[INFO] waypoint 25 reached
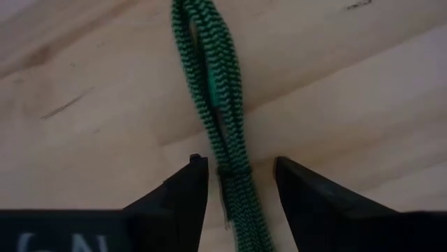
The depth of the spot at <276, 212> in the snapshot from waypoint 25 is 10 centimetres.
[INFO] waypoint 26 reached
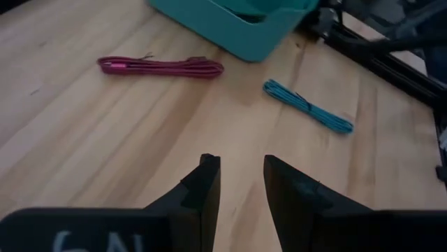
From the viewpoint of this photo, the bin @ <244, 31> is 33 centimetres away.
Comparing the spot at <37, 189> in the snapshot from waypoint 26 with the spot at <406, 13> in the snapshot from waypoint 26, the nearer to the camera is the spot at <37, 189> in the snapshot from waypoint 26.
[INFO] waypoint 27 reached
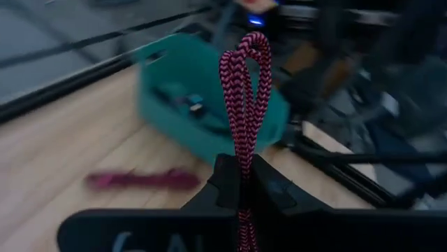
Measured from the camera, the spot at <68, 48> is 166 centimetres away.
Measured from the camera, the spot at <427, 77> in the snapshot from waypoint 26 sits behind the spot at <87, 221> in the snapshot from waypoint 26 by 49 centimetres.
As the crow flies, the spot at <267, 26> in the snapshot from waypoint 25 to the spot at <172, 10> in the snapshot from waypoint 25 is 4 centimetres.
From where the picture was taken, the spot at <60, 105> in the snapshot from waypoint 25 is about 10 centimetres away.
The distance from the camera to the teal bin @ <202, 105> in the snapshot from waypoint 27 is 50 centimetres.
